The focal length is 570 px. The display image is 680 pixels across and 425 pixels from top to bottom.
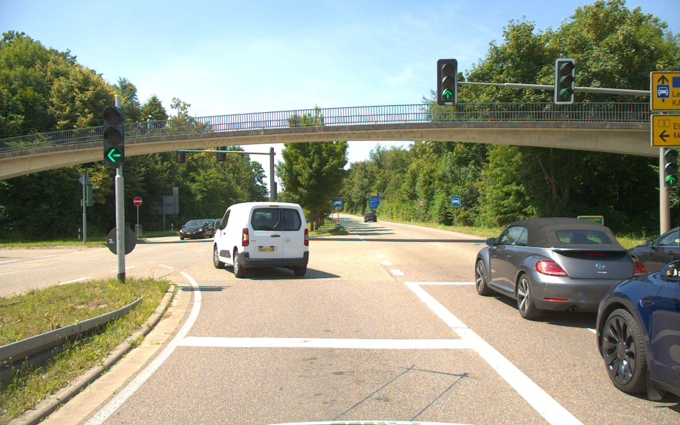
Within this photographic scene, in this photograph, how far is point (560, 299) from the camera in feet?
26.2

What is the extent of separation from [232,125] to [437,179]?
87.3 feet

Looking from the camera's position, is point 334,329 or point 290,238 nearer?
point 334,329

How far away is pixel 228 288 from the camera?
39.4 ft

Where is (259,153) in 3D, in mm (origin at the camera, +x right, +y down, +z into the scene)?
(-5685, -3512, 37634)

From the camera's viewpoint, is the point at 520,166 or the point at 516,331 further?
the point at 520,166

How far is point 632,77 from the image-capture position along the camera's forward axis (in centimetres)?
3262

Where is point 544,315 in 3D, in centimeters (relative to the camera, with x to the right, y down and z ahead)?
(292, 149, 841)

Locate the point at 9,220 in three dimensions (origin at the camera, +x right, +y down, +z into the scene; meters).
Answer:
(-26.31, 0.83, 44.74)

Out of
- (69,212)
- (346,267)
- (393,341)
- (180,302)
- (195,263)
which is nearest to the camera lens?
(393,341)

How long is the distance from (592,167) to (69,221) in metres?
42.7

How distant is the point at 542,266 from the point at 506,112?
2782 centimetres

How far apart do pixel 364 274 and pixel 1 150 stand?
146 ft

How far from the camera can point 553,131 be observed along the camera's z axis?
30152 mm

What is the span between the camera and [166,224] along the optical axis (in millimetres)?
69984

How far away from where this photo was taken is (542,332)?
7.62 m

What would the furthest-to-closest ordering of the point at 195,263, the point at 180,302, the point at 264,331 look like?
1. the point at 195,263
2. the point at 180,302
3. the point at 264,331

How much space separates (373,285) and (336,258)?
802 centimetres

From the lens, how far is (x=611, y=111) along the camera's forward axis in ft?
103

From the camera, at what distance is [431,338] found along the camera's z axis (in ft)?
23.5

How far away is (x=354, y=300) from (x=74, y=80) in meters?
52.6

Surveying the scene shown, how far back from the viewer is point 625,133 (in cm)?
2941

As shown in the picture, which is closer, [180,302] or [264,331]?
[264,331]
